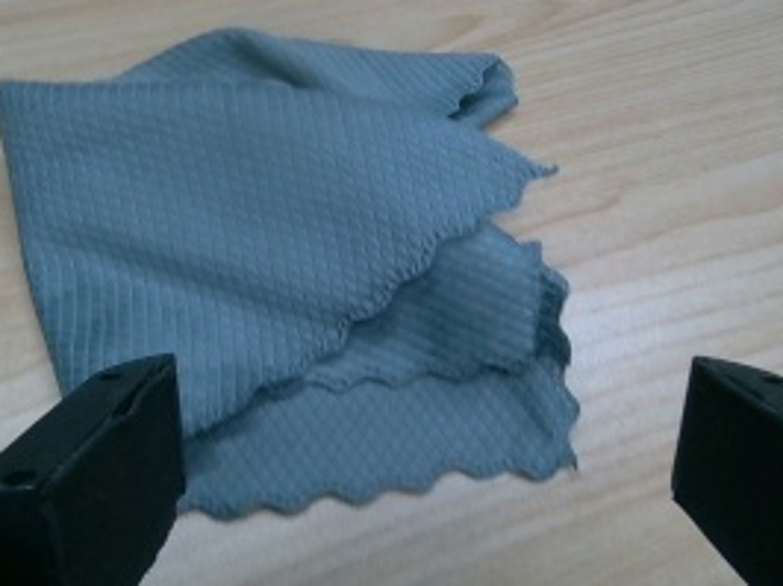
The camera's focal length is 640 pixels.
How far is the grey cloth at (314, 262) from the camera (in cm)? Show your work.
Physical size ≈ 11.2 cm
Edge pixels: (37, 300), (507, 237)
Size in pixels = √((507 - 37)² + (300 - 237)²) = 474 px
Depth = focal length × physical size / size in pixels = 640 × 11.2 / 474 = 15.1 cm
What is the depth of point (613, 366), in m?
0.156
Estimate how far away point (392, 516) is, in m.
0.133
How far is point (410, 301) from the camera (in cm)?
15.2
